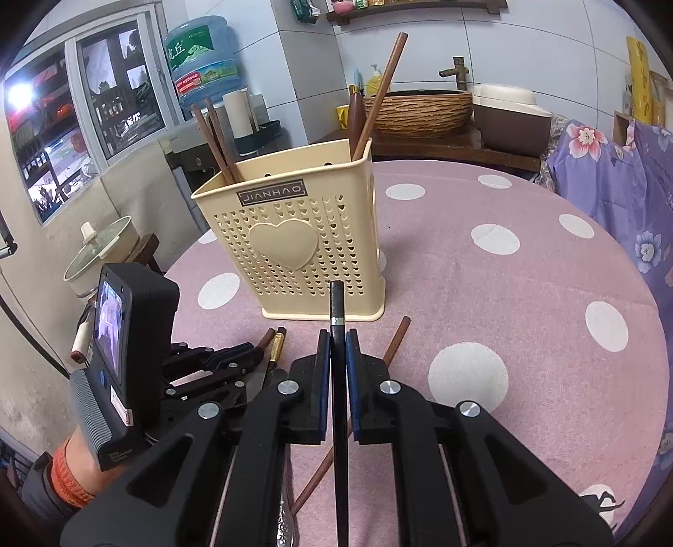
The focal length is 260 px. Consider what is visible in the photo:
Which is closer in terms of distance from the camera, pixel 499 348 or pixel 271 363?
pixel 499 348

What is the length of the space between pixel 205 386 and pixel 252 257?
0.114m

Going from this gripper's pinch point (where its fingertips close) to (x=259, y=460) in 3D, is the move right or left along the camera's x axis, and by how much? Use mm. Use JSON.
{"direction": "left", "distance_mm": 20}

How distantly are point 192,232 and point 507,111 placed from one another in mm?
1255

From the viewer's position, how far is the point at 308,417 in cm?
6.8

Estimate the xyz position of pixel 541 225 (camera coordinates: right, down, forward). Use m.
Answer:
(0.306, -0.069, 0.294)

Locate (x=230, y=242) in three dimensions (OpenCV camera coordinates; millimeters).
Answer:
(-92, -25, 209)

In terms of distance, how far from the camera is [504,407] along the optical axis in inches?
5.93

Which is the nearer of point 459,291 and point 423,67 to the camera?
point 459,291

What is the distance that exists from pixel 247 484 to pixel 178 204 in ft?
3.868

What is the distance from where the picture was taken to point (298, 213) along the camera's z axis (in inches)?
6.89

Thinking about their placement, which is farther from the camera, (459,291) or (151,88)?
(151,88)

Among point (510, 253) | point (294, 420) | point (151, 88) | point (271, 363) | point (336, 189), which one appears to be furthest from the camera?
point (151, 88)

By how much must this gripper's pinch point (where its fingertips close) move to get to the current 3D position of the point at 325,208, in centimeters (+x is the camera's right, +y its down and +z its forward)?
(-0.9, -7.9, 4.1)

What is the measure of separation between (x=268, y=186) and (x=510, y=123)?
0.637m

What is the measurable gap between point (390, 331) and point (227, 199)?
0.180m

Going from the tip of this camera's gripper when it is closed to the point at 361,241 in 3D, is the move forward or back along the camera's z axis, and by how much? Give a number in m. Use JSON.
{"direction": "forward", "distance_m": 0.056}

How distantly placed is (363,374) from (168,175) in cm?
115.5

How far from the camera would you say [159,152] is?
0.804 meters

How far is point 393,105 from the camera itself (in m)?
0.632

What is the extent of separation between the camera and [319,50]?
2.572 feet

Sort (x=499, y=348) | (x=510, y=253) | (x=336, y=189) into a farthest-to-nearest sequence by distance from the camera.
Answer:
(x=510, y=253) → (x=499, y=348) → (x=336, y=189)

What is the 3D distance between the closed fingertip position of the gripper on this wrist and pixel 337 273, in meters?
0.091

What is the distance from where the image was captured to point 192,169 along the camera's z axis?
87.1 cm

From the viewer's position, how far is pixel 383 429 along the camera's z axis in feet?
0.213

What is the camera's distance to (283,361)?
23.2 centimetres

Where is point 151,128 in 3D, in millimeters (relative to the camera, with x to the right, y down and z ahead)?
(-805, -617, 772)
